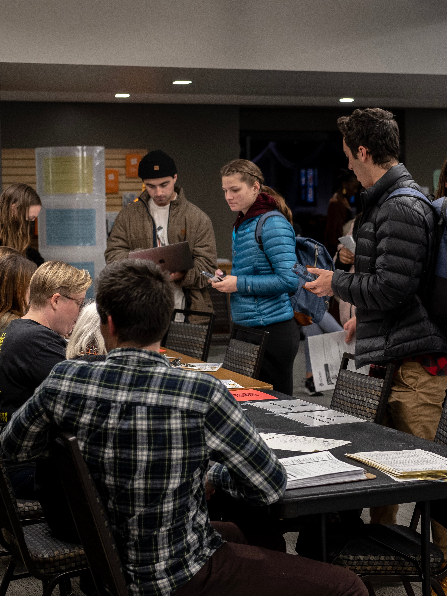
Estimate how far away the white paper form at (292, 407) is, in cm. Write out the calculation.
Opposite edges: (247, 403), (328, 408)
Actual span ≈ 30.5 cm
Apparent span = √((328 - 247)² + (408 - 403)²) = 81 px
Focal length ≈ 840 px
Depth = focal length × actual span / apparent span = 840 × 30.5 / 81 = 316.3 cm
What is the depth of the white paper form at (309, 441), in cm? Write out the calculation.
Opposite edges: (259, 433), (348, 443)
Actual span ≈ 27.1 cm
Apparent span = √((348 - 259)² + (443 - 433)²) = 90 px
Depth = focal length × actual span / apparent span = 840 × 27.1 / 90 = 252.9 cm
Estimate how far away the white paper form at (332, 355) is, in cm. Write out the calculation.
Opposite edges: (312, 375), (369, 366)
Actual span ≈ 28.1 cm
Apparent span = √((369 - 312)² + (375 - 366)²) = 58 px
Depth = focal length × actual span / apparent span = 840 × 28.1 / 58 = 407.0 cm
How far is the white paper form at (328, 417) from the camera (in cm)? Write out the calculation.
Opposite edges: (280, 415), (365, 420)
Actual span ≈ 29.8 cm
Apparent span = √((365 - 280)² + (420 - 415)²) = 85 px
Depth = focal length × actual span / apparent span = 840 × 29.8 / 85 = 294.5 cm
